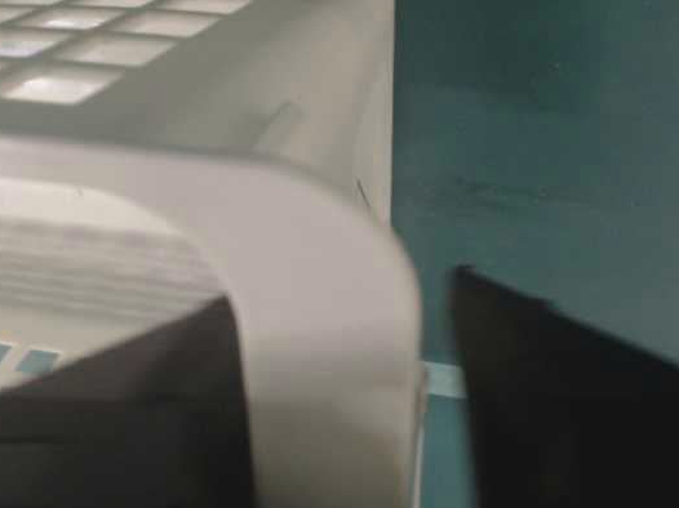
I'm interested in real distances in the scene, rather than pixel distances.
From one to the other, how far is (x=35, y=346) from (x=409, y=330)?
0.194 m

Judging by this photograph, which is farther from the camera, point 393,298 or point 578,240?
point 578,240

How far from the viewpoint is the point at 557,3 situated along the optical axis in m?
0.181

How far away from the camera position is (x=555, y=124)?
19.5 cm

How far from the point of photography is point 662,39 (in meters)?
0.179

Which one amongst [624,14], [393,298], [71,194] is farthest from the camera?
[71,194]

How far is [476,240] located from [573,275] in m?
0.027

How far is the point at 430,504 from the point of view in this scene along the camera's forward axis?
0.928ft

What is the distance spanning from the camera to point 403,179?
21.4cm

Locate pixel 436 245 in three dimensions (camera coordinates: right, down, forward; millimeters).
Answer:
(26, -2, 222)

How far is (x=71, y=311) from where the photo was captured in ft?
0.849

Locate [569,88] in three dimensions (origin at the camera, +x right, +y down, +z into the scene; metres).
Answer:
(0.052, -0.037, 0.190)

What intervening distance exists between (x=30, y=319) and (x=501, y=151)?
0.153m

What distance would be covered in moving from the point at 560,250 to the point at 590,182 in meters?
0.021

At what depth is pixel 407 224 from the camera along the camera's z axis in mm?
222

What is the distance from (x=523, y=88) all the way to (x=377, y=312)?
119 millimetres

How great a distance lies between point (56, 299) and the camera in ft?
0.847

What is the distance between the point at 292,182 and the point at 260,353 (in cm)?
2.3

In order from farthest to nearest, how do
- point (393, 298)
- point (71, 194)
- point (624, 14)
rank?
point (71, 194) > point (624, 14) > point (393, 298)

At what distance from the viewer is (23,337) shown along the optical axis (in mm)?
257

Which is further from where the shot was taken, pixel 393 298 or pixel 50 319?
pixel 50 319

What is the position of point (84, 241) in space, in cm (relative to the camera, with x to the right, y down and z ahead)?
(-7.4, -0.4, 24.4)
